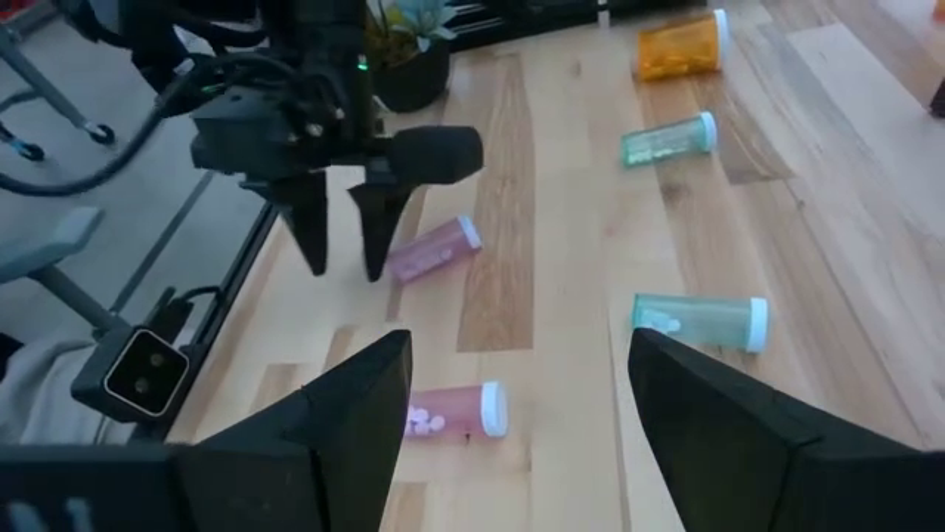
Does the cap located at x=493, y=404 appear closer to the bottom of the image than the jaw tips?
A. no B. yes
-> B
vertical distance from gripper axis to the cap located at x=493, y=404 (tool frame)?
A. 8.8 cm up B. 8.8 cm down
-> B
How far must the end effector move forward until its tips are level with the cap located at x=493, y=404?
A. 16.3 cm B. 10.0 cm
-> B
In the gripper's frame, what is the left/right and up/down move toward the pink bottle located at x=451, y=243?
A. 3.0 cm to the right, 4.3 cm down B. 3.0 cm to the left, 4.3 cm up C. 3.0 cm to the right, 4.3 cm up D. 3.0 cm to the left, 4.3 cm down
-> D
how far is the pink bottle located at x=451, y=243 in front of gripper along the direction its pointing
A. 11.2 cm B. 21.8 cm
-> B
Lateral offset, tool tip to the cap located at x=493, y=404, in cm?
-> 0.3 cm to the left.
